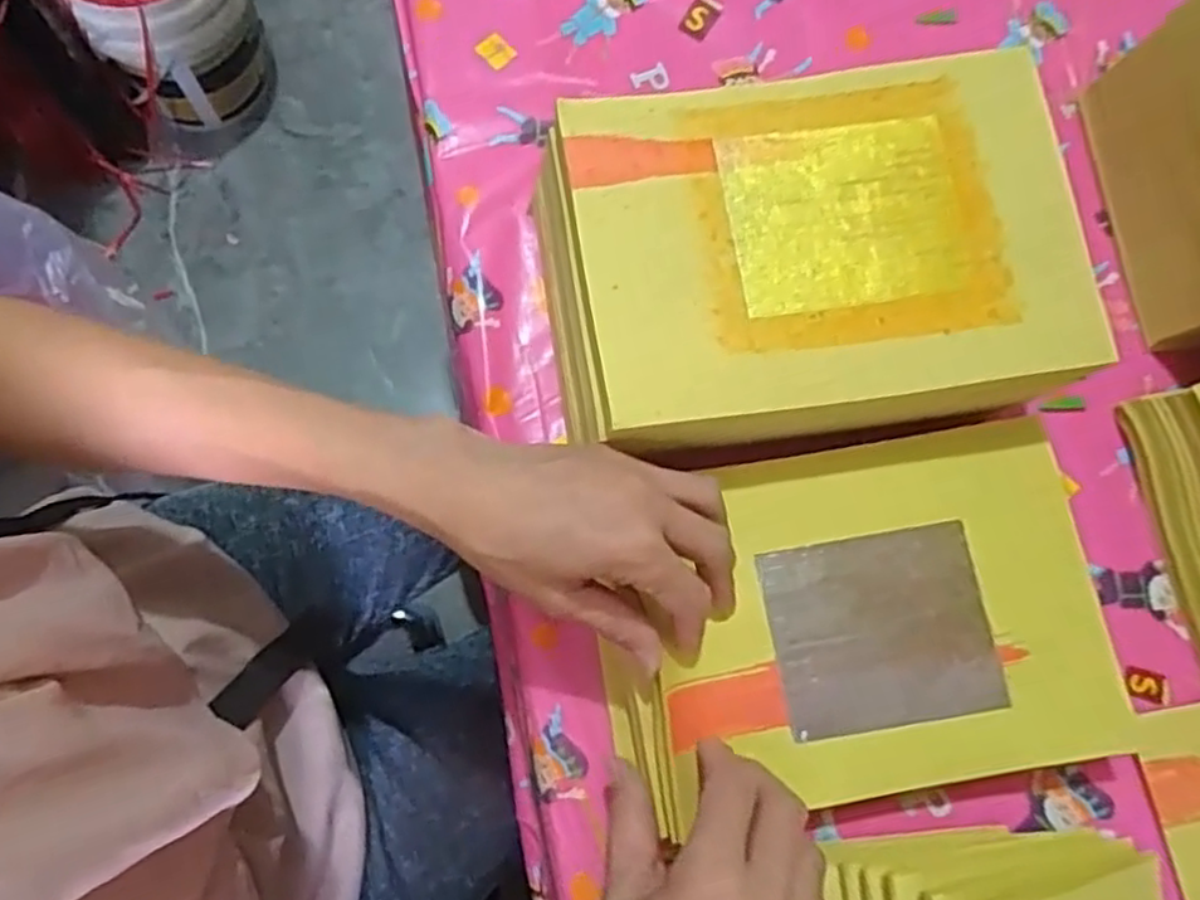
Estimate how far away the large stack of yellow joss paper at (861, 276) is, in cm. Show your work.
Endpoints: (546, 295), (1084, 230)
Real size ≈ 27.3 cm
Size in pixels = √((1084 − 546)² + (295 − 230)²) = 542 px
Focal length ≈ 850 px
Distance from the camera = focal length × real size ÷ size in pixels = 850 × 27.3 ÷ 542 = 42.8 cm
